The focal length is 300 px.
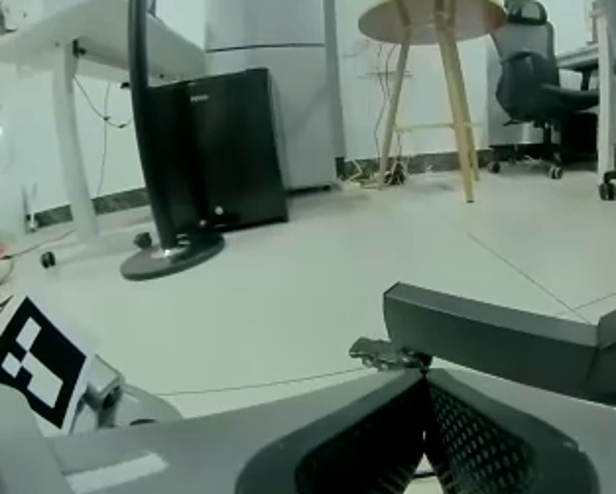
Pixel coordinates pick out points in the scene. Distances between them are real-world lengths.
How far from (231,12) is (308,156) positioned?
2.348 feet

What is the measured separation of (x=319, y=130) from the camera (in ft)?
4.36

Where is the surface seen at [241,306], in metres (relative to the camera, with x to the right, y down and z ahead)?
(-0.115, 0.099, 0.530)

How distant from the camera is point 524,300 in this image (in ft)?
1.14

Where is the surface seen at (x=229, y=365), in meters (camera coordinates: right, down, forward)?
(-0.105, 0.148, 0.388)

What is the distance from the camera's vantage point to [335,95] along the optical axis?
155.8cm

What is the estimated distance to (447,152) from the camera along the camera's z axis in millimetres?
1607

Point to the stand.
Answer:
[577, 341]

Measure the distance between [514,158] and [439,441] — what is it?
2196 mm

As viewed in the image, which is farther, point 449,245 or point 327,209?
point 327,209

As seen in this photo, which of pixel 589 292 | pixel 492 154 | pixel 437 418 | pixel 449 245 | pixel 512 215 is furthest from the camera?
pixel 492 154

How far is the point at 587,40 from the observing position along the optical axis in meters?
1.19

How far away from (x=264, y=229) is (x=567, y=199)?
3.399 ft

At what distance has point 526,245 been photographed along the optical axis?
50.7 centimetres

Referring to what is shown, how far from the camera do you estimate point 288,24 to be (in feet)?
3.78

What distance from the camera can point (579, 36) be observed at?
123.0 centimetres

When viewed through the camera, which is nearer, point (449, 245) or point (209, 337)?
point (209, 337)

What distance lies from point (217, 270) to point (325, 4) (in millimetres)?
1550
